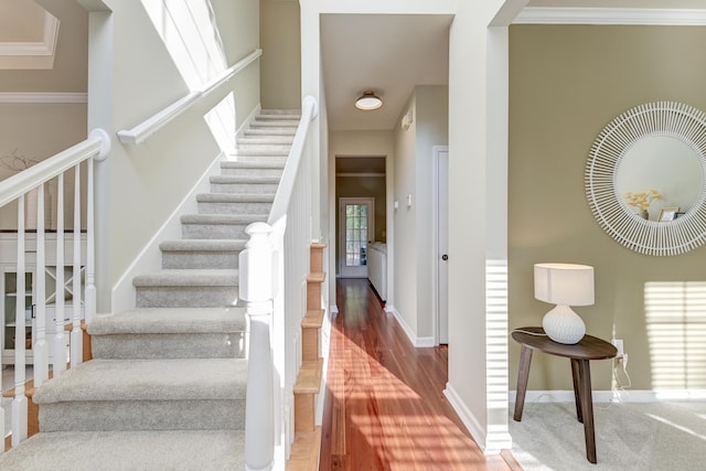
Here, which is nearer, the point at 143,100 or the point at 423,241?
the point at 143,100

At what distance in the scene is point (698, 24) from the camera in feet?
7.56

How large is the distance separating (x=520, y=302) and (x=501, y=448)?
933 millimetres

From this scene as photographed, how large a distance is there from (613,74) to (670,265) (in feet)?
4.49

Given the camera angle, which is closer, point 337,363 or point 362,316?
point 337,363

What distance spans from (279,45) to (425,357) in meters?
4.63

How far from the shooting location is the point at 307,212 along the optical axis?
6.42 feet

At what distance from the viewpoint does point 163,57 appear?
2.19m

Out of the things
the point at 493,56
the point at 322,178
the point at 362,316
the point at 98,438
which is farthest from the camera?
the point at 362,316

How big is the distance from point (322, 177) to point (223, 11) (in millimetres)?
1915

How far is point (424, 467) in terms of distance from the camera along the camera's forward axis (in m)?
1.70

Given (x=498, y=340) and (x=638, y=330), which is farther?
(x=638, y=330)

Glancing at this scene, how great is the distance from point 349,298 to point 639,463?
14.6 ft

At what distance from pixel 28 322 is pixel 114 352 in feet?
5.72

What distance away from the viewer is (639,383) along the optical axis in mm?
2344

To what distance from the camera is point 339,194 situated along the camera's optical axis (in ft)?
28.2

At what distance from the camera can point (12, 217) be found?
281cm

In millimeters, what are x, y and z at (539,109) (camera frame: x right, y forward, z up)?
(1275, 2311, 858)

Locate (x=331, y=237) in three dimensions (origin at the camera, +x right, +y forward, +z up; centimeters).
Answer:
(-29, 462, -3)

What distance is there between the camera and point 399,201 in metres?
4.39

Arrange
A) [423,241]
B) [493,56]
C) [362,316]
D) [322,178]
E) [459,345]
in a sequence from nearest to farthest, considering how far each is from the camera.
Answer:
[493,56] → [459,345] → [322,178] → [423,241] → [362,316]

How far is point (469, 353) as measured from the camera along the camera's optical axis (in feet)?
6.78

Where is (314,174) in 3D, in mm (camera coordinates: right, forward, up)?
(-261, 2322, 416)
